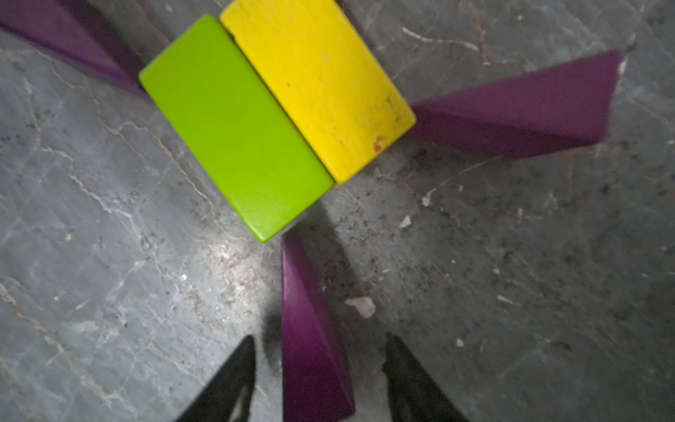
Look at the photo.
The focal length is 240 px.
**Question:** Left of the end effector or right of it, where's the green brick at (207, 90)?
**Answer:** left

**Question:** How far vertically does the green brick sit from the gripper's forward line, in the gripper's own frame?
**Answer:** up by 86 mm

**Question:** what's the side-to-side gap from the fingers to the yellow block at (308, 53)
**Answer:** left by 6 mm

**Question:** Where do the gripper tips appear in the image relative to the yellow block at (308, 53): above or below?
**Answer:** below

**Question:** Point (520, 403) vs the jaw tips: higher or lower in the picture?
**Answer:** lower

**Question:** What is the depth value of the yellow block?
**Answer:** 69 mm

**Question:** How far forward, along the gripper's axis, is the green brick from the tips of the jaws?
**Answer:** 14 mm

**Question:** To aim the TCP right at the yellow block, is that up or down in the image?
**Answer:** up

